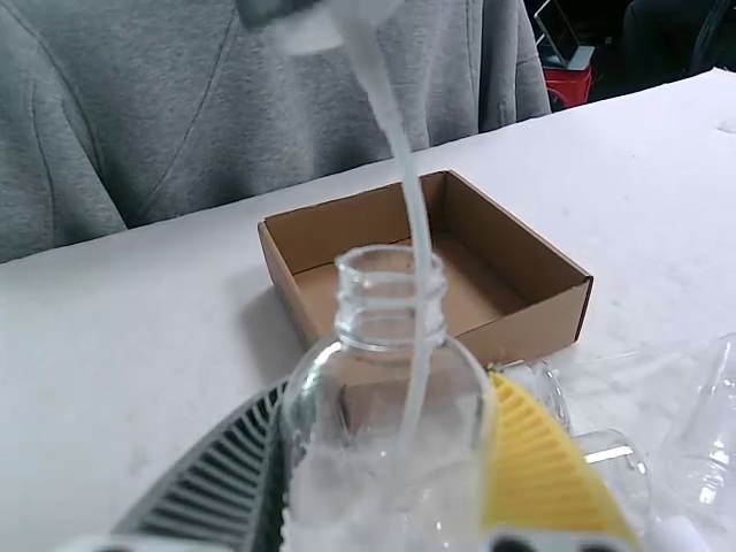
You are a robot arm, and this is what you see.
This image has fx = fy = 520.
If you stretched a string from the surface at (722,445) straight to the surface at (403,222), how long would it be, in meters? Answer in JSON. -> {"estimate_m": 0.289}
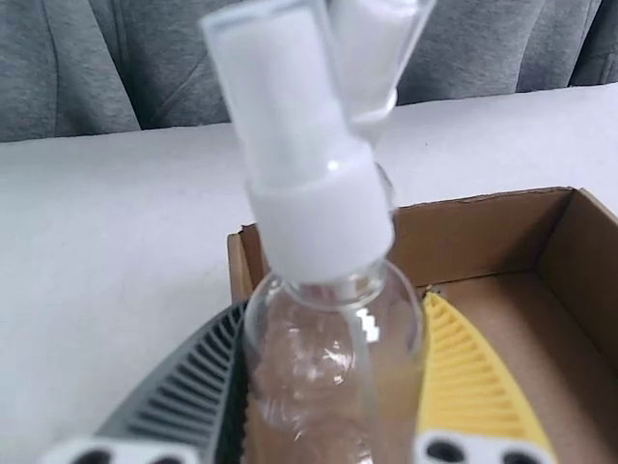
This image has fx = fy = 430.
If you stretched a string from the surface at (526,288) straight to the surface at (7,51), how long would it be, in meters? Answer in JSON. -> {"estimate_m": 0.386}
